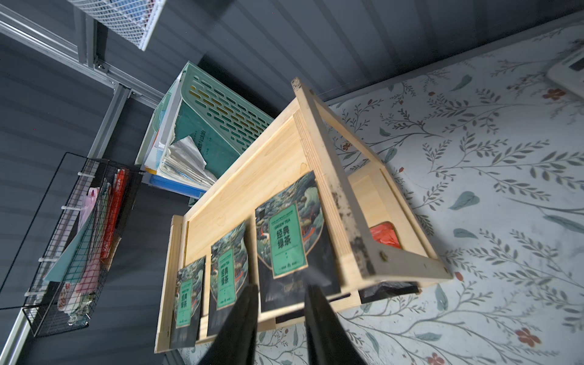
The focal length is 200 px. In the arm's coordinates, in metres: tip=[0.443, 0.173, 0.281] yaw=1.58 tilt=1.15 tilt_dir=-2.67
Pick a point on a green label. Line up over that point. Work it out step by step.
Green label: at (289, 256)
Going straight down, the gripper lands at: (340, 296)
Error right in the picture ≈ -0.042 m
Error up in the picture ≈ 0.026 m
Picture right, in the arm's axes = (cos(yaw), sin(yaw)) = (cos(1.58), sin(1.58)) = (-0.009, 1.000)
Picture up, in the arm's axes = (-sin(yaw), cos(yaw)) = (-1.000, -0.009)
Move = error right × picture right + error up × picture up = -0.042 × (-0.009, 1.000) + 0.026 × (-1.000, -0.009) = (-0.026, -0.042) m
New position = tip + move = (0.443, 0.173) + (-0.026, -0.042) = (0.417, 0.131) m
Length of the move = √((-0.026)² + (-0.042)²) = 0.049 m
Lined up already (within 0.02 m)? 0.049 ≥ 0.02, so no
